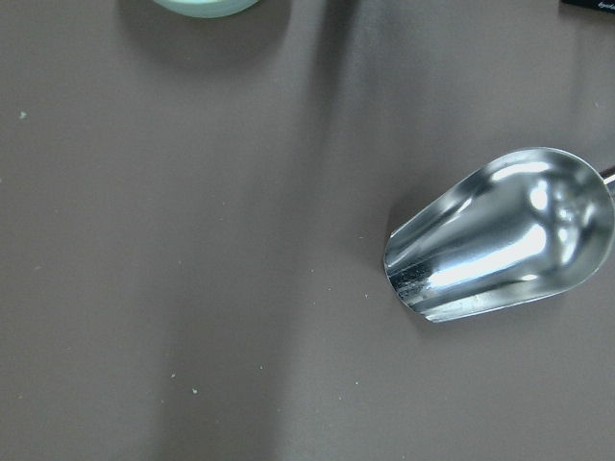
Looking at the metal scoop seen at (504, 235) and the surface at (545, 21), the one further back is the surface at (545, 21).
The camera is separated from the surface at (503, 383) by 32.0 centimetres.
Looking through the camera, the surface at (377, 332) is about 32.4 centimetres away.
